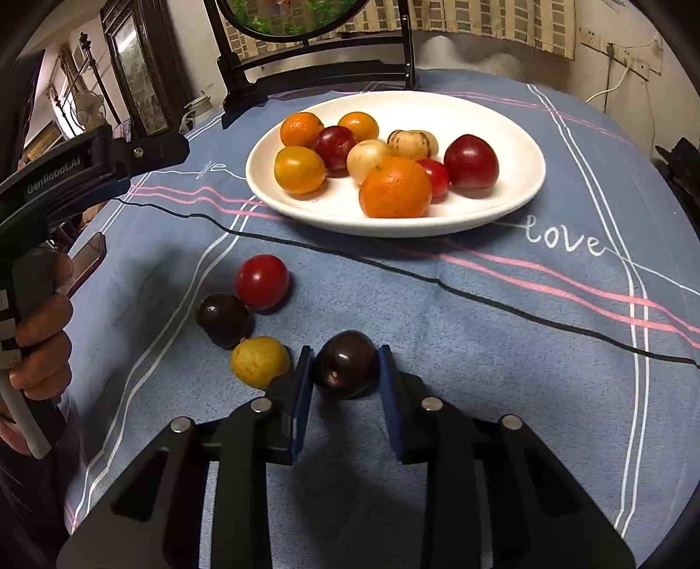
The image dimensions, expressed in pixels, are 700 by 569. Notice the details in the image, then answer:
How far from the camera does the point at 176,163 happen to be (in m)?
0.11

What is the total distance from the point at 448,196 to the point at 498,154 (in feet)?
0.28

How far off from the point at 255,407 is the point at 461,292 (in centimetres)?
11.4

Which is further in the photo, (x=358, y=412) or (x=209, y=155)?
(x=209, y=155)

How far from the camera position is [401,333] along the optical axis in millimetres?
130

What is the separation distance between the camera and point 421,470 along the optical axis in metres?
0.09

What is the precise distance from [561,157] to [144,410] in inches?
16.38

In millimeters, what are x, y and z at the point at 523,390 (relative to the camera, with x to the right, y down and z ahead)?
(83, 49, 99)

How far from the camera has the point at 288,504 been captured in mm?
91

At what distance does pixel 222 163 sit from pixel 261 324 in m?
0.25

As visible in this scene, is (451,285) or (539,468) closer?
(539,468)

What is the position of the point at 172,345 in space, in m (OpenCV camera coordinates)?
(-0.119, 0.040, 0.152)

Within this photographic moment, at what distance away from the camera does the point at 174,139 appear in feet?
0.35

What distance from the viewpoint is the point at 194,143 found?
1.238ft

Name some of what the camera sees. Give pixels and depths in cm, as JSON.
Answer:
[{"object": "yellow fruit", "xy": [259, 361], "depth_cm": 11.5}, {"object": "red fruit", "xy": [261, 282], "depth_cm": 13.9}, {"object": "white plate", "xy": [516, 131], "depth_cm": 18.3}, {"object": "dark plum", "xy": [222, 318], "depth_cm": 12.8}]

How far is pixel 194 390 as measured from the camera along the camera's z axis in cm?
13.2

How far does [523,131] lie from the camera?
17.8 cm

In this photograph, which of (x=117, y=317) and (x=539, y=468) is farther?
(x=117, y=317)
